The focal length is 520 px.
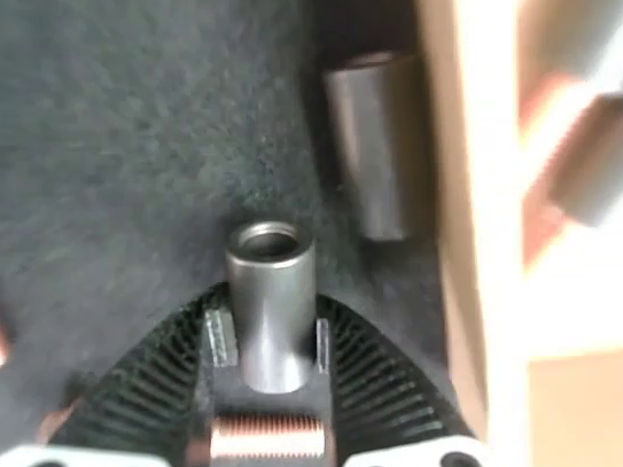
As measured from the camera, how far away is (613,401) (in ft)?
0.462

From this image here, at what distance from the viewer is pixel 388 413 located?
0.089 m

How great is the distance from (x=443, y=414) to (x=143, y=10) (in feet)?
0.317

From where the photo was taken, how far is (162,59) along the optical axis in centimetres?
11.1

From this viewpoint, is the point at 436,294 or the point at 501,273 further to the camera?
the point at 436,294

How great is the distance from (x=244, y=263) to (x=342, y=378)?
1.16 inches

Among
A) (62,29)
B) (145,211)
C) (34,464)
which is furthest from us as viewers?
(145,211)

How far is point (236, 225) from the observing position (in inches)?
5.19

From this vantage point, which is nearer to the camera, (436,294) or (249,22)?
(249,22)

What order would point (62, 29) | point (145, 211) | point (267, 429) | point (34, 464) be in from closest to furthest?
point (34, 464) < point (62, 29) < point (145, 211) < point (267, 429)

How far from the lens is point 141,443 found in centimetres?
8.1

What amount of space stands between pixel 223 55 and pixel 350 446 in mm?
81

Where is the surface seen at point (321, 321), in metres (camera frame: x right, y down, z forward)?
(0.002, 0.020, 0.118)

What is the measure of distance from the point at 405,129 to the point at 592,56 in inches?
1.58

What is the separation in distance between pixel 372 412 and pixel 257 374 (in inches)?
1.59

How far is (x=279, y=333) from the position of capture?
114mm

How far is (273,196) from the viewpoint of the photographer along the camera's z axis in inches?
5.02

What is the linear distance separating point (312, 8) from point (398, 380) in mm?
76

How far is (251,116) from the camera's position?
0.386 feet

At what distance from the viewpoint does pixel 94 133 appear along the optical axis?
0.117 m

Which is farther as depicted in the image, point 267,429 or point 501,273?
point 267,429

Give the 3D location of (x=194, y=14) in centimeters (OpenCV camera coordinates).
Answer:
(-2.4, -4.6, 10.7)

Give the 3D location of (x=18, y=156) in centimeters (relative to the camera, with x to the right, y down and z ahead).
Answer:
(-6.9, -1.8, 11.9)
